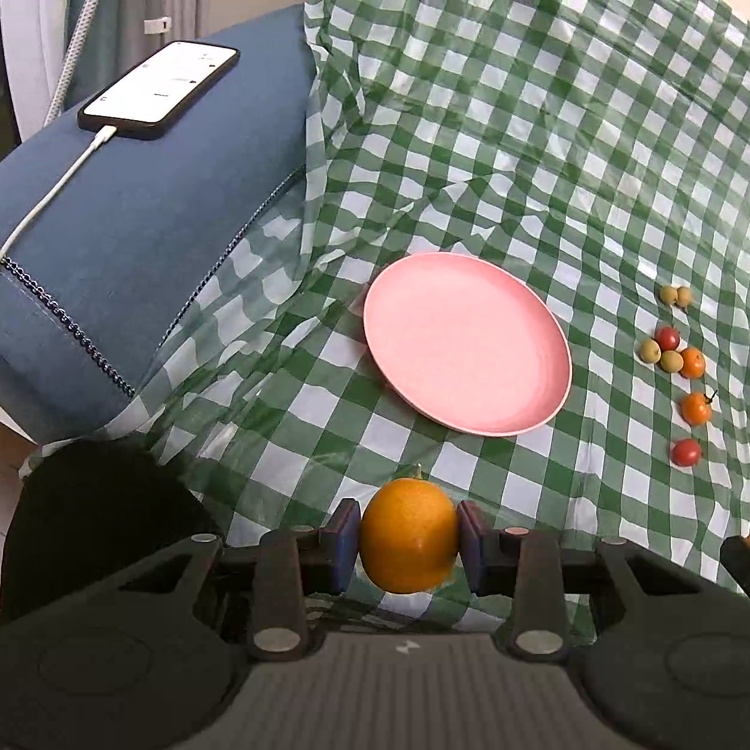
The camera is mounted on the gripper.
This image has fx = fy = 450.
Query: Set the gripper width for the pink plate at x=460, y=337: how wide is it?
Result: I'd put it at 196 mm.
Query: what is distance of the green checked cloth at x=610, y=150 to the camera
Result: 526 mm.
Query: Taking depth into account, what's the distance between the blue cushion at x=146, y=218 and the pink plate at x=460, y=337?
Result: 280 mm
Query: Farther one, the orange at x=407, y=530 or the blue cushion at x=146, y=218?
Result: The more distant is the blue cushion.
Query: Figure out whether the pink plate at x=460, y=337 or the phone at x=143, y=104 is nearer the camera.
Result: It's the phone.
